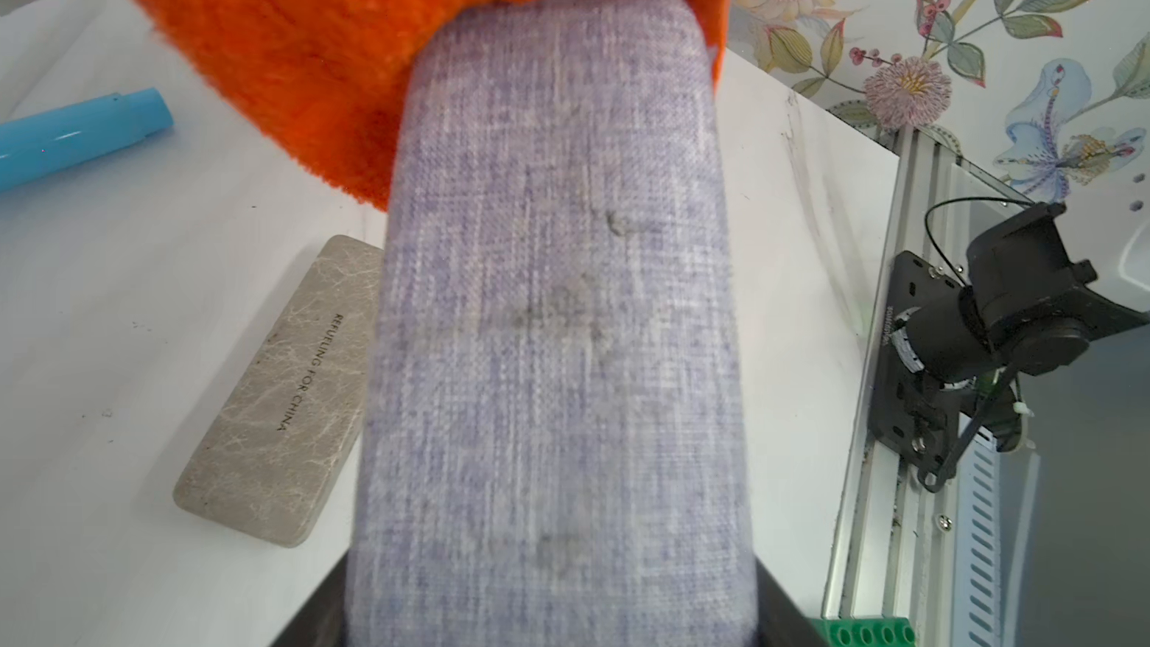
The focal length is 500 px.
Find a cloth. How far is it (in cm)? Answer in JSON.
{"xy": [552, 565], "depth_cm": 6.6}
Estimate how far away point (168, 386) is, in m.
0.285
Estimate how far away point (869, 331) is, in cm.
44.4
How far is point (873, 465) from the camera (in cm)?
38.2
